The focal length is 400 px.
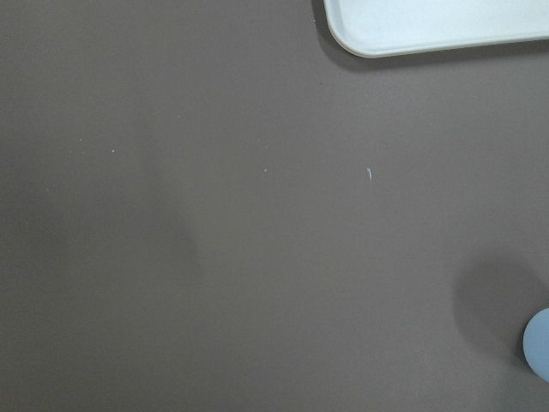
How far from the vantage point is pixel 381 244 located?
306mm

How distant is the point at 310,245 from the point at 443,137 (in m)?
0.139

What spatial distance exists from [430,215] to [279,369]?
0.536 feet

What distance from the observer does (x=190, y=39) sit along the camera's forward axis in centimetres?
30.7

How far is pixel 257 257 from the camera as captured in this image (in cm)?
29.5

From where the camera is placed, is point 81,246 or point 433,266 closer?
point 81,246

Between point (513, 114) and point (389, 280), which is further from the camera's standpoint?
point (513, 114)

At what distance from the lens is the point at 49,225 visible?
0.283m

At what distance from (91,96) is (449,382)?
1.123 feet

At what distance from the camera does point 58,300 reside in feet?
0.914

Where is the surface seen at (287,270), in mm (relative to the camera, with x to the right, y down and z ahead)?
(10, 46, 297)

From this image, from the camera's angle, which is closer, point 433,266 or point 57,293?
point 57,293

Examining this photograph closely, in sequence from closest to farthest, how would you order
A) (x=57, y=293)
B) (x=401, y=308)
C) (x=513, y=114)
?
1. (x=57, y=293)
2. (x=401, y=308)
3. (x=513, y=114)

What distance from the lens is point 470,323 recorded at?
0.306 meters

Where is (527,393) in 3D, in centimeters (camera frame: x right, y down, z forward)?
(19.5, 14.3, 30.5)

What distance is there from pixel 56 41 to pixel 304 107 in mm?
193

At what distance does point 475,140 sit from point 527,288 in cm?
12.4

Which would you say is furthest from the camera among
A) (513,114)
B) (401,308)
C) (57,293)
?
(513,114)

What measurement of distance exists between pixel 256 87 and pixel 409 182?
140 mm

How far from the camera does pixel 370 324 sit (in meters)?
0.298

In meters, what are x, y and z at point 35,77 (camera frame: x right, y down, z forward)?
(-0.176, -0.096, 0.293)

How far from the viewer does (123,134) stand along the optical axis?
0.295 meters

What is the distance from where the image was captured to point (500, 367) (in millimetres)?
305
